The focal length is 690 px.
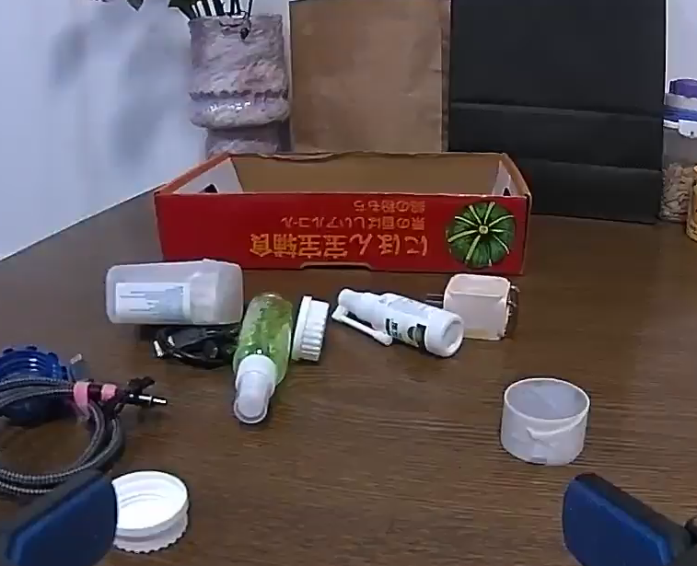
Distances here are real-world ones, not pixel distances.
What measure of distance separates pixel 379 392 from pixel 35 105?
96.0 cm

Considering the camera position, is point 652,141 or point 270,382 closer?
point 270,382

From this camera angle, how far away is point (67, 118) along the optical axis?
1070 mm

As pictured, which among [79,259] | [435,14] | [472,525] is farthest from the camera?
[435,14]

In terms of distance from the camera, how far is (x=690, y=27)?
77.2 cm

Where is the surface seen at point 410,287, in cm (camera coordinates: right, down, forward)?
(5.1, 0.4, 56.3)

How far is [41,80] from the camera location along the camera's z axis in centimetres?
105.9

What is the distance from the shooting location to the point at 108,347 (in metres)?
0.464

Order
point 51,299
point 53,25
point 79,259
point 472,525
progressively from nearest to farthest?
point 472,525 → point 51,299 → point 79,259 → point 53,25

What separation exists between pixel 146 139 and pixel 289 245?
554 mm

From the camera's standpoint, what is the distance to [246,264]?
2.002ft

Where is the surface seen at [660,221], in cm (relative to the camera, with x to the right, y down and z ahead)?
(37.7, -7.8, 76.7)

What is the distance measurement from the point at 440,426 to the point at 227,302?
0.574ft

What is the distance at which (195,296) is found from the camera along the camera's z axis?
1.455 feet

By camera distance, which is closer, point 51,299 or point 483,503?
point 483,503

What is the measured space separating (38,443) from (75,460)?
0.034 metres

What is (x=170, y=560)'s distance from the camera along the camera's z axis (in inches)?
10.35

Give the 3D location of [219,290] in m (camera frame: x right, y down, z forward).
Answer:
(-0.086, 0.005, 0.450)

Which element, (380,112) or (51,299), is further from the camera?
(380,112)

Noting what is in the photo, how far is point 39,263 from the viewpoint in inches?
25.69

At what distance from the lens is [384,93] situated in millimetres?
846

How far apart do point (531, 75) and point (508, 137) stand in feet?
0.258

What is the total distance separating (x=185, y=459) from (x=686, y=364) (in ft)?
1.061
